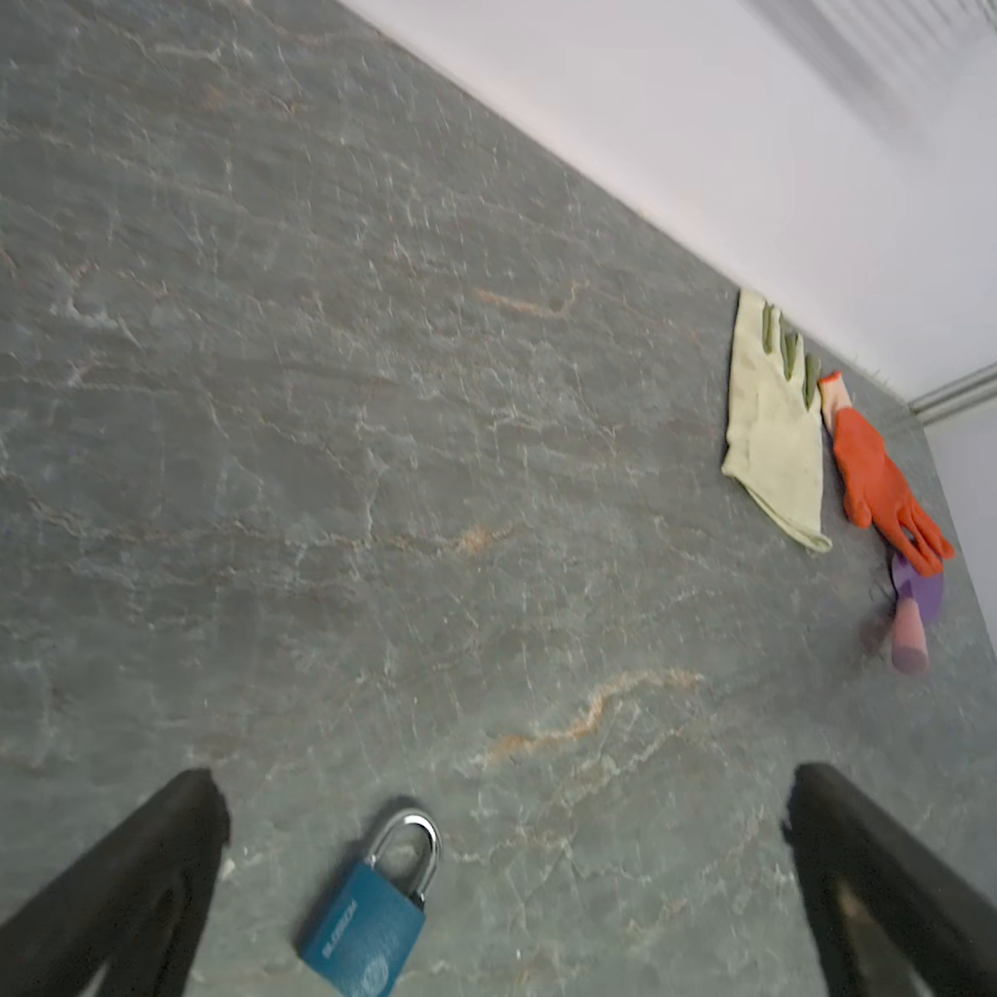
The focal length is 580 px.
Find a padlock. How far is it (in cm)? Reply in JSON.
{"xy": [359, 945], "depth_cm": 21.5}
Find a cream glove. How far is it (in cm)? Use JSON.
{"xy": [772, 458], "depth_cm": 51.7}
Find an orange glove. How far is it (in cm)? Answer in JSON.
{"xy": [881, 501], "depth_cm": 59.4}
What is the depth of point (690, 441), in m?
0.475
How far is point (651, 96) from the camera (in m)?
0.511
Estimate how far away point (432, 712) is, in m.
0.277
